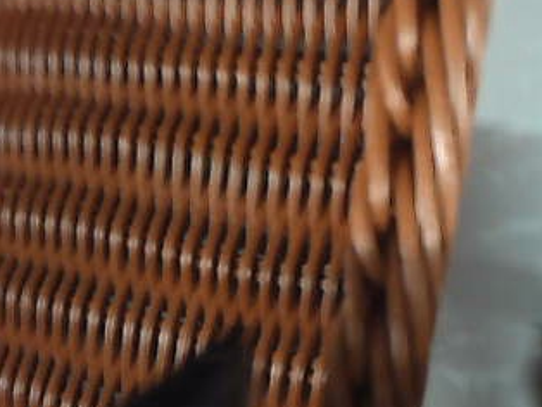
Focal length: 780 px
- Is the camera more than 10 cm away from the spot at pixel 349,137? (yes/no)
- Yes
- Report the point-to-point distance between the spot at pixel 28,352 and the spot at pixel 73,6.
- 9 cm
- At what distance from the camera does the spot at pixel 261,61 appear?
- 19 cm
